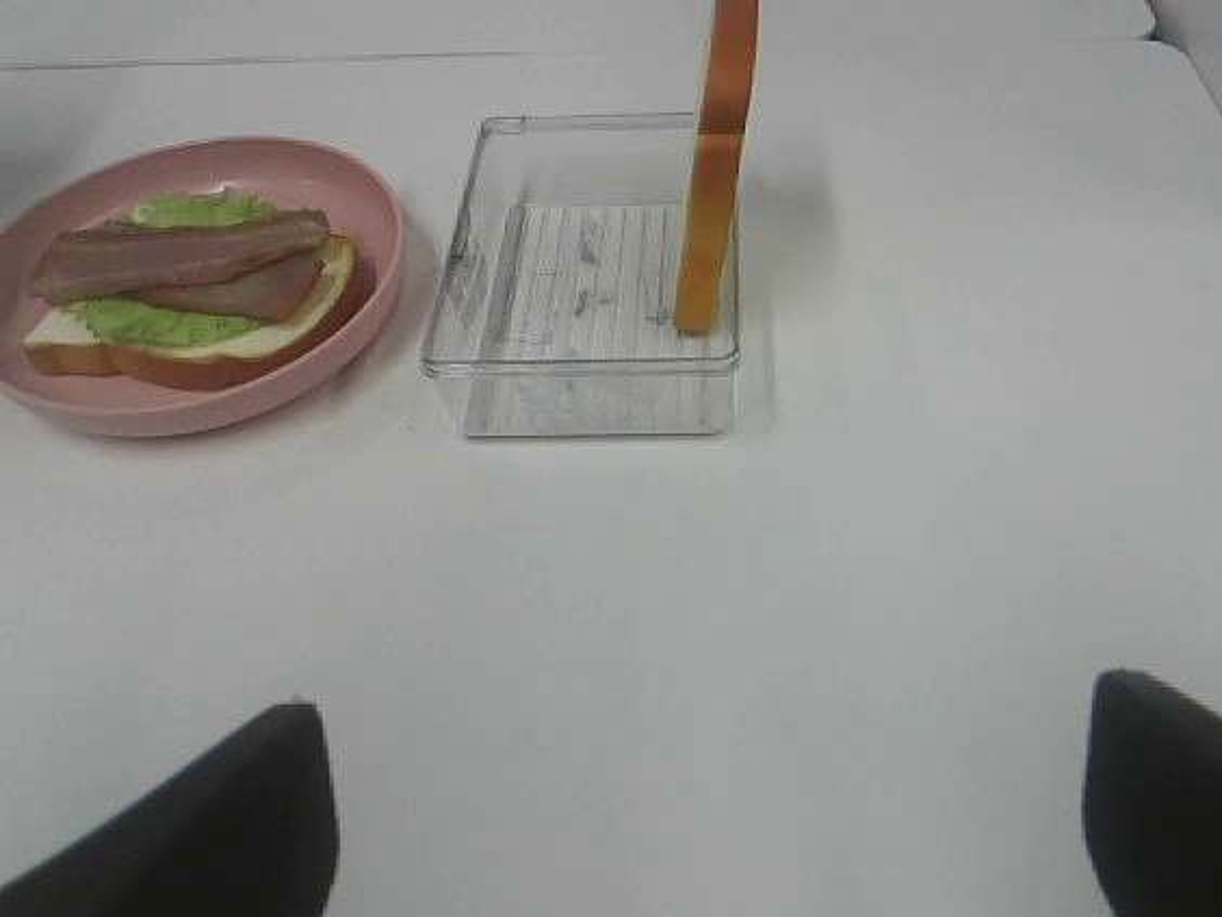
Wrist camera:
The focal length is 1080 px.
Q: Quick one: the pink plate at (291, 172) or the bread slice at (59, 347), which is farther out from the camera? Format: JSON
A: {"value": "pink plate"}
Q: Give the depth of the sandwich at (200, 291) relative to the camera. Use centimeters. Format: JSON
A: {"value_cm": 50}
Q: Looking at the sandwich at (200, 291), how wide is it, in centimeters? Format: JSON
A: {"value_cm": 15}
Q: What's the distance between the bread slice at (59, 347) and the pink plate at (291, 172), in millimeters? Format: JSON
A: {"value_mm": 158}
